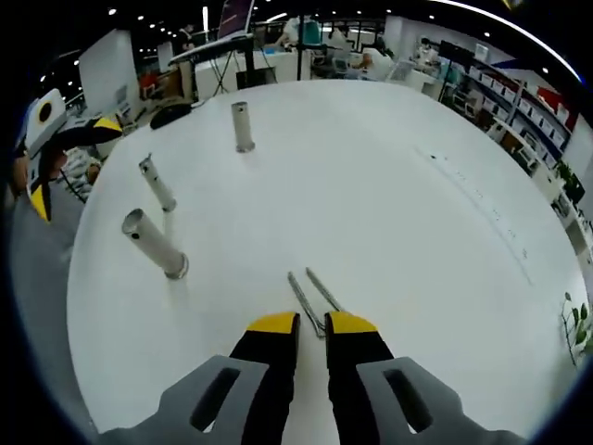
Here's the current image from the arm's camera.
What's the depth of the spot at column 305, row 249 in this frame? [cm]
15.4 cm.
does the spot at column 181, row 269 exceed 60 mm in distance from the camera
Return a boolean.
True
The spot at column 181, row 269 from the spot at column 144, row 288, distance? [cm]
4.8 cm.
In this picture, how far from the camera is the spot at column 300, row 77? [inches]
59.4 in.
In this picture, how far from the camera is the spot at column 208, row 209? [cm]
17.4 cm.
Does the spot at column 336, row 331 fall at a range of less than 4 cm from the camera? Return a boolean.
False
